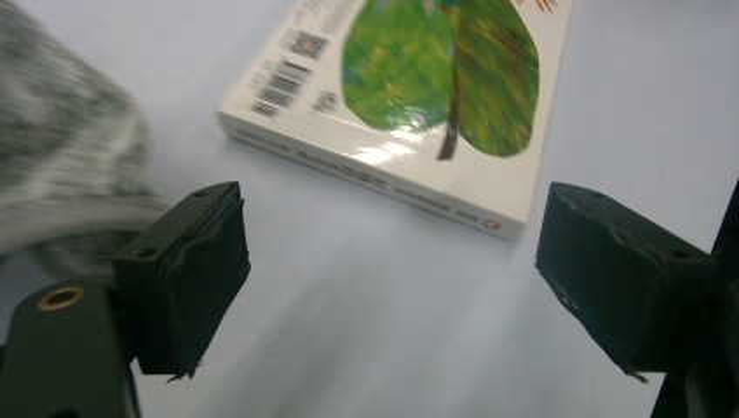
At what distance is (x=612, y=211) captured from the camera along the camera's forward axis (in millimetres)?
83

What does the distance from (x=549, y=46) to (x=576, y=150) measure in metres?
0.05

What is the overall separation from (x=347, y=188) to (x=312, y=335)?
2.35 inches

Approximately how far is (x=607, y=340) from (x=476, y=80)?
12.4 cm

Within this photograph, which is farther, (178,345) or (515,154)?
(515,154)

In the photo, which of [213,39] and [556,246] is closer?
[556,246]

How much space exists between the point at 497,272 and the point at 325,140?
8.5 cm

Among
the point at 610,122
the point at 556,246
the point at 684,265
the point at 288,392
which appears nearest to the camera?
the point at 684,265

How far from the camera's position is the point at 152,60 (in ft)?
0.59

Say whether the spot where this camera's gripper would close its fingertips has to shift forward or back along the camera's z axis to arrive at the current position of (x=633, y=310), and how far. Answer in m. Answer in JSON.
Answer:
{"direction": "back", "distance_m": 0.042}

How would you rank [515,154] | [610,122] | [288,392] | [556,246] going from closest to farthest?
[556,246] → [288,392] → [515,154] → [610,122]

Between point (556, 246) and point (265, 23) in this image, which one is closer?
point (556, 246)

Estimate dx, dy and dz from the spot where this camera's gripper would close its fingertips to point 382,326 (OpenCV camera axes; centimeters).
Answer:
(-0.5, 3.5, 2.2)

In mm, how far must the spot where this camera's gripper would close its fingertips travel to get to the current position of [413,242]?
38

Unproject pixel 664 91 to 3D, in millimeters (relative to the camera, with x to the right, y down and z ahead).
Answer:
(150, -60, 190)

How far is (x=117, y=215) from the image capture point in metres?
0.10

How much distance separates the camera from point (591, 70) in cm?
19.4

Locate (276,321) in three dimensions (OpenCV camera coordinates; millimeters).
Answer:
(-33, 40, 135)

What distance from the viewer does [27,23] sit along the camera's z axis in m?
0.11

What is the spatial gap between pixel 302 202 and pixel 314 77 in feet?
0.18

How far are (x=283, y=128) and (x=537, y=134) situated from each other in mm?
105

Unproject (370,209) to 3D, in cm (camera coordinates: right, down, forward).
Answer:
(0.0, 0.0, 15.5)

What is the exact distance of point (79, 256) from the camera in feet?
0.35

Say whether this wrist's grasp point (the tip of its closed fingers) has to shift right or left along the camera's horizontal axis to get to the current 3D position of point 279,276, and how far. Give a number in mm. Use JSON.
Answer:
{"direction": "left", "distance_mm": 43}

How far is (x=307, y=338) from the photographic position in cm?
13.3

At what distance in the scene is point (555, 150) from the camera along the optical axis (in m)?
0.17

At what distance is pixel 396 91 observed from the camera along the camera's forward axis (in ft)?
0.54
